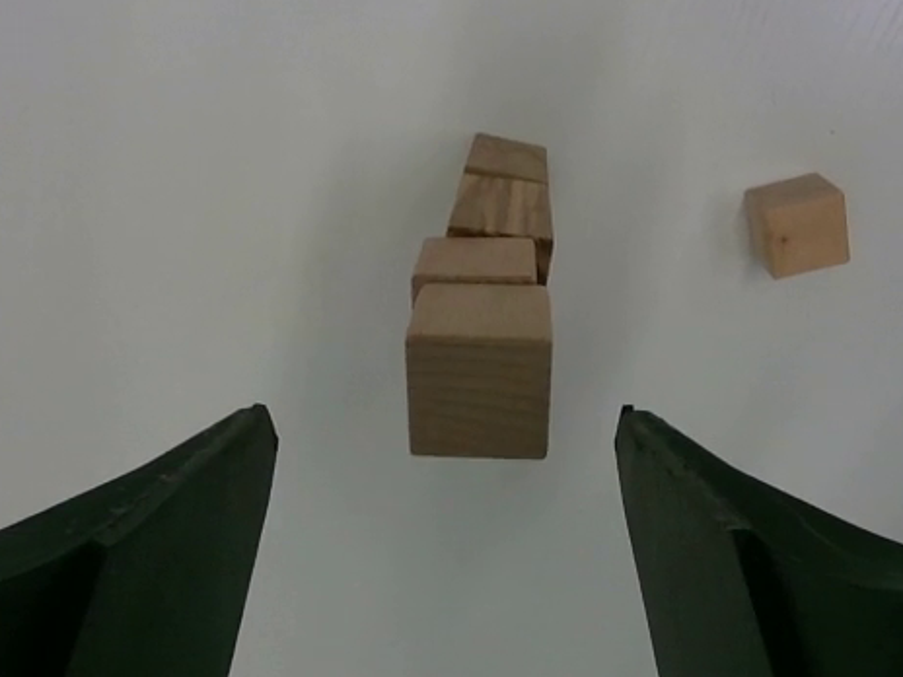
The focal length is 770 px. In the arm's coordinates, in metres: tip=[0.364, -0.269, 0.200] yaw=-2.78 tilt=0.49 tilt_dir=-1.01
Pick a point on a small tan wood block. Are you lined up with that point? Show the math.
Small tan wood block: at (493, 205)
Going straight down, the gripper lands at: (449, 395)
Gap right in the image ≈ 0.002 m
Gap up in the image ≈ 0.020 m
Image right, in the arm's axes = (cos(yaw), sin(yaw)) = (cos(-2.78), sin(-2.78)) = (-0.935, -0.354)
Image up, in the arm's axes = (-sin(yaw), cos(yaw)) = (0.354, -0.935)
Move = gap right × image right + gap up × image up = 0.002 × (-0.935, -0.354) + 0.020 × (0.354, -0.935) = (0.005, -0.019) m
Target = tip + move = (0.364, -0.269) + (0.005, -0.019) = (0.369, -0.288) m
Length of the move = √(0.005² + (-0.019)²) = 0.01965 m
Lined up (within 0.02 m)? 0.01965 < 0.02, so yes
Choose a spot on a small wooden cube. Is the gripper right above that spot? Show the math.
Small wooden cube: at (800, 230)
Going straight down, the gripper lands at: (449, 395)
Gap right in the image ≈ 0.115 m
Gap up in the image ≈ -0.004 m
Image right, in the arm's axes = (cos(yaw), sin(yaw)) = (cos(-2.78), sin(-2.78)) = (-0.935, -0.354)
Image up, in the arm's axes = (-sin(yaw), cos(yaw)) = (0.354, -0.935)
Move = gap right × image right + gap up × image up = 0.115 × (-0.935, -0.354) + (-0.004) × (0.354, -0.935) = (-0.109, -0.037) m
Target = tip + move = (0.364, -0.269) + (-0.109, -0.037) = (0.255, -0.306) m
Length of the move = √((-0.109)² + (-0.037)²) = 0.115 m
Lined up (within 0.02 m)? 0.115 ≥ 0.02, so no
